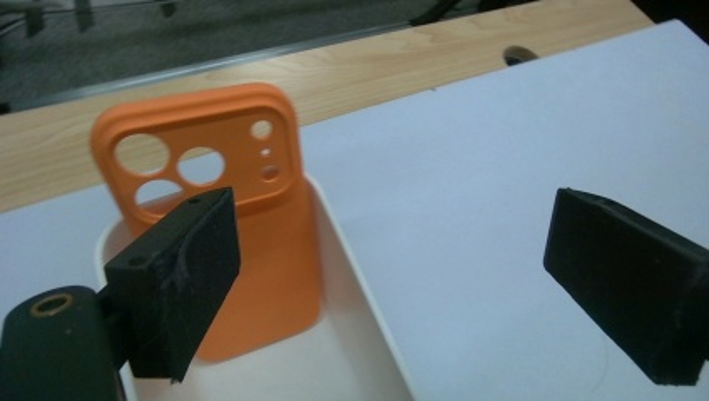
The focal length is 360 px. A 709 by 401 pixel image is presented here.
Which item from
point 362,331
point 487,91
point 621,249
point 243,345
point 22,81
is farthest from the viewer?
point 22,81

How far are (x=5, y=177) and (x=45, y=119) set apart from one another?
2.28 inches

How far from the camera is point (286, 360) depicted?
22.9cm

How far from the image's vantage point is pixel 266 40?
1329 millimetres

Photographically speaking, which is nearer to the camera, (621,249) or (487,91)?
(621,249)

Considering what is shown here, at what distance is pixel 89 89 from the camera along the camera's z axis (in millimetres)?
1107

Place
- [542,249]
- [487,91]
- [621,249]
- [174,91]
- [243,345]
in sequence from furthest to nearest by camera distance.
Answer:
[487,91] > [174,91] > [542,249] > [243,345] > [621,249]

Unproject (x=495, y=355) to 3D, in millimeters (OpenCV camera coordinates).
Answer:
(98, 107, 250)

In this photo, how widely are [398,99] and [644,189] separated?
24.5 cm

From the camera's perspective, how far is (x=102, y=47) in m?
1.206

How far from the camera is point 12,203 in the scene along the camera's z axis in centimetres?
26.3

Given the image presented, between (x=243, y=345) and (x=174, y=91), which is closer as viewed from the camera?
(x=243, y=345)

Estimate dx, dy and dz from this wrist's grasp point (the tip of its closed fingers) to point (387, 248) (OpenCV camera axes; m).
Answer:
(0.015, 0.034, 0.161)

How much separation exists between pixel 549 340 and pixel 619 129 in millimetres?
241

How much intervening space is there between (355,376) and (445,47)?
0.359 m

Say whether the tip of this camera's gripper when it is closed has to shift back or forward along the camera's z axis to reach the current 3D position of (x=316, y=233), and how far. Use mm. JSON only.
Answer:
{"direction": "forward", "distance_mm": 77}

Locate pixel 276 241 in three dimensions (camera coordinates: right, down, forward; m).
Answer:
(-0.038, 0.020, 0.180)

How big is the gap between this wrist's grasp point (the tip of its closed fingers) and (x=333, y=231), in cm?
6.3

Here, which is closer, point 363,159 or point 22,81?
point 363,159

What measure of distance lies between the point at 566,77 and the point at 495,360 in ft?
1.017

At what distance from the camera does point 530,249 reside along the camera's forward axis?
0.954 feet

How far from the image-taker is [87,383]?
4.6 cm

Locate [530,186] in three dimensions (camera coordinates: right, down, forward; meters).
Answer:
(0.155, -0.013, 0.319)

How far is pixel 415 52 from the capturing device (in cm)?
40.4

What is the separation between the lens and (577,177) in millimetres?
331

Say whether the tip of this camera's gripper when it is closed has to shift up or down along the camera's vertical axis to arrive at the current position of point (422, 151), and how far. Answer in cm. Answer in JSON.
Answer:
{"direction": "up", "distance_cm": 4.5}

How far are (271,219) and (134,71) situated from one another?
4.235 ft
